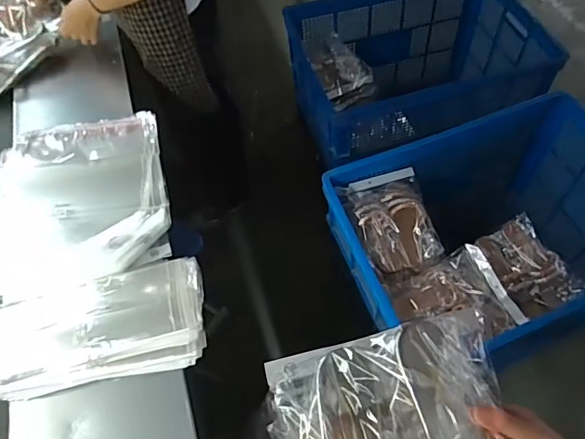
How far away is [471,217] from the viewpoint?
64.29 inches

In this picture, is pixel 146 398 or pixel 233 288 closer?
pixel 146 398

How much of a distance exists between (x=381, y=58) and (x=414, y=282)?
3.507ft

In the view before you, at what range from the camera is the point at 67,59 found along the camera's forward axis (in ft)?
3.702

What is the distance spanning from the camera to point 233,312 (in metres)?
1.508

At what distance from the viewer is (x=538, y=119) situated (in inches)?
53.45

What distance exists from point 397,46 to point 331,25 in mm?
336

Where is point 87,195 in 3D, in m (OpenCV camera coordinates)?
(-0.366, -0.044, 0.872)

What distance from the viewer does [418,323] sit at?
46.6 cm

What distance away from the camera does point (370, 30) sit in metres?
1.726

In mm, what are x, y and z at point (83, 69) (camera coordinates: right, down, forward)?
(-482, -349, 1106)

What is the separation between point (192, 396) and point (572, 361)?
1.303 m

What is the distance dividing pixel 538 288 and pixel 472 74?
3.801 feet

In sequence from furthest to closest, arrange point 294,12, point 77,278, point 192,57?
point 294,12, point 192,57, point 77,278

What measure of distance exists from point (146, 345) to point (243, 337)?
775mm

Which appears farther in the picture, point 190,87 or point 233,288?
point 233,288

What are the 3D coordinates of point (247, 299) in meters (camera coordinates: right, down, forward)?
(-0.141, 0.257, 1.535)

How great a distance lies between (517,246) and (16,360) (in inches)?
42.31

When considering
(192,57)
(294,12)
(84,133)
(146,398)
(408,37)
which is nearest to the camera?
(146,398)

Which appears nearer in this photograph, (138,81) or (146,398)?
(146,398)

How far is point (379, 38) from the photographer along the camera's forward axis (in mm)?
1766

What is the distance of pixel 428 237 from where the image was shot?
3.692ft

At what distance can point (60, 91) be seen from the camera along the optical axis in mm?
1076
